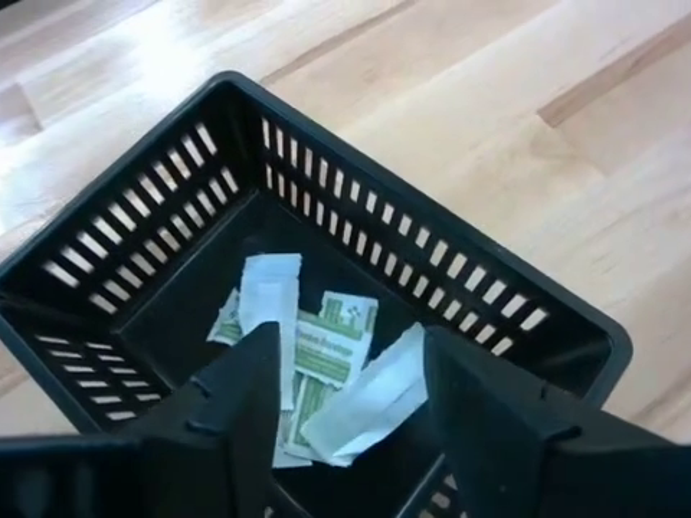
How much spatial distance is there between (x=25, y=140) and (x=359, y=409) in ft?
0.671

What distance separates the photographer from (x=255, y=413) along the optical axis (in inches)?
3.01

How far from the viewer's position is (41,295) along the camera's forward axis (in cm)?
14.5

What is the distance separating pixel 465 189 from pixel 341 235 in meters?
0.063

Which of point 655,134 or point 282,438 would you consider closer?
point 282,438

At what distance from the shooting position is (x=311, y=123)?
15.3cm

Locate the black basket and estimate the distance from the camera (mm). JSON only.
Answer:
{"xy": [138, 216], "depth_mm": 162}

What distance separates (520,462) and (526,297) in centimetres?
7.7

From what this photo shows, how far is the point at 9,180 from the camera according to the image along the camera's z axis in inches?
8.25

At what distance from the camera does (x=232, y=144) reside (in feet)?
0.583

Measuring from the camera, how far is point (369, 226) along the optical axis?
16.3 cm

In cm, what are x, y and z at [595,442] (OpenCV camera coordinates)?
(3.1, 2.3, 6.0)

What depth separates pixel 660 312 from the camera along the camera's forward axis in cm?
18.5

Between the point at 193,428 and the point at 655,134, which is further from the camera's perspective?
the point at 655,134

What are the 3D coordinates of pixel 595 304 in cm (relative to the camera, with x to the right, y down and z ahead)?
(9.7, 1.8, 18.6)

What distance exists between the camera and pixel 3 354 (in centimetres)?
17.9

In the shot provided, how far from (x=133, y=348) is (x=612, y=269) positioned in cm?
19.1
